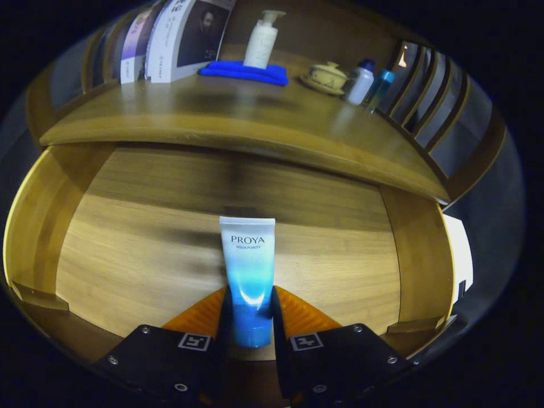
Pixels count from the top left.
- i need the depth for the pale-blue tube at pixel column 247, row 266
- 121 mm
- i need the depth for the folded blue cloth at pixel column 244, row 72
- 208 mm
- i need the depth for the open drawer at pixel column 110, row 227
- 153 mm
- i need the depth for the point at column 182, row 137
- 105 mm
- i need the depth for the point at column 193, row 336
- 58 mm
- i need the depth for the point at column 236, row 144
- 115 mm
